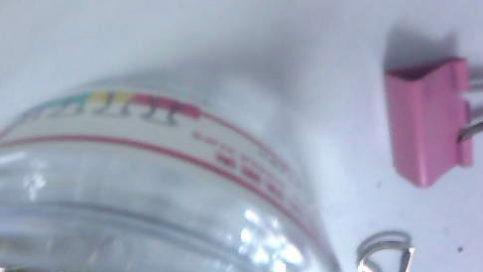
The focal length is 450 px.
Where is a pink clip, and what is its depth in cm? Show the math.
Location: (427, 108)
Edges: (425, 66), (438, 177)
Size in the image = √((438 − 425)² + (177 − 66)²) = 112 px
Physical size ≈ 2.5 cm
Distance = focal length × physical size / size in the image = 450 × 2.5 / 112 = 10.0 cm
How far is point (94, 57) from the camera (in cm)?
10.6
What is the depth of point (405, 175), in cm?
10.8
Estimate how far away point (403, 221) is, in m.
0.118
